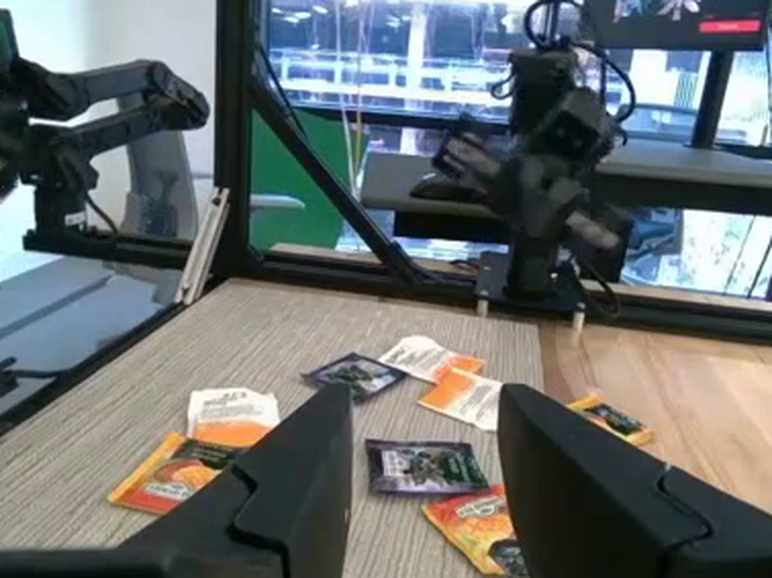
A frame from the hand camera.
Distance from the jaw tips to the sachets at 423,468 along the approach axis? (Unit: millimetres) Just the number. 276
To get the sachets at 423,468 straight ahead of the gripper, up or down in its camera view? down
